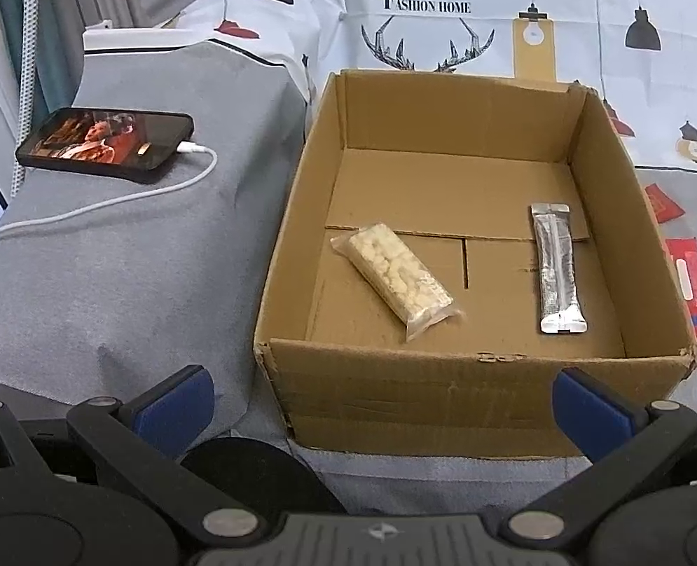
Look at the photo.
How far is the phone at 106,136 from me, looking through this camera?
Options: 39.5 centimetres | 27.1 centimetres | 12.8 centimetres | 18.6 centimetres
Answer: 39.5 centimetres
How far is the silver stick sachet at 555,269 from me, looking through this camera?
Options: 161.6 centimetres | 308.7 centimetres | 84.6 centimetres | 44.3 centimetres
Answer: 44.3 centimetres
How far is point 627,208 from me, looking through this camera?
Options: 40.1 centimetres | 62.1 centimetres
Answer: 40.1 centimetres
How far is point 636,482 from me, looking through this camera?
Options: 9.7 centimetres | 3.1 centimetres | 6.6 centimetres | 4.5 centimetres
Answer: 6.6 centimetres
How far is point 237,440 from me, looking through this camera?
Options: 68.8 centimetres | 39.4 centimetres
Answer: 39.4 centimetres
